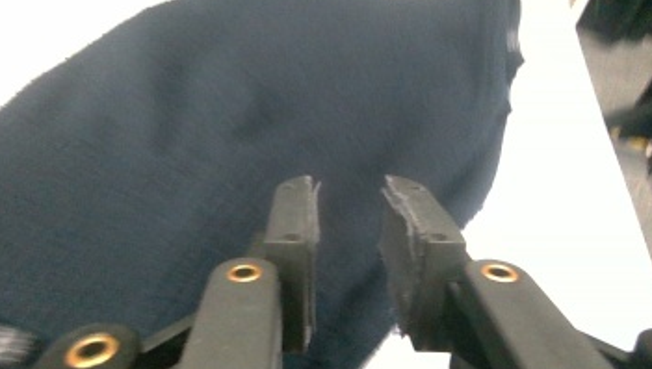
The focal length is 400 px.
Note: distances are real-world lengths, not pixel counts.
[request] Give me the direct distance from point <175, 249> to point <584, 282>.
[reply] 18.0cm
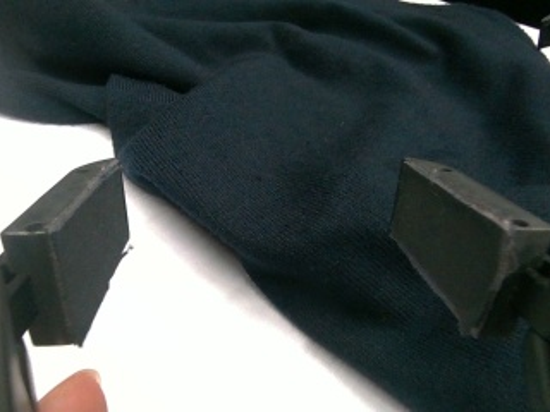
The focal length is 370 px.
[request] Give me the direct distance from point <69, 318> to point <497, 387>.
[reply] 13.5cm
